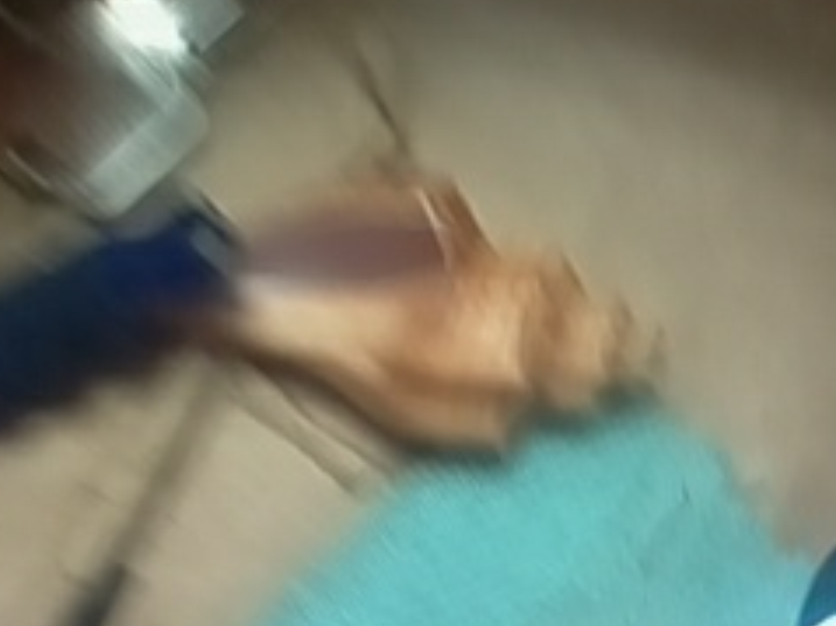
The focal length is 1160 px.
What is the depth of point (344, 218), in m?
0.155
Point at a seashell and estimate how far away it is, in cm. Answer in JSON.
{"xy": [376, 295], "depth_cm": 15.0}
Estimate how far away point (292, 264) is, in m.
0.155
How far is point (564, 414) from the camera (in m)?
0.150
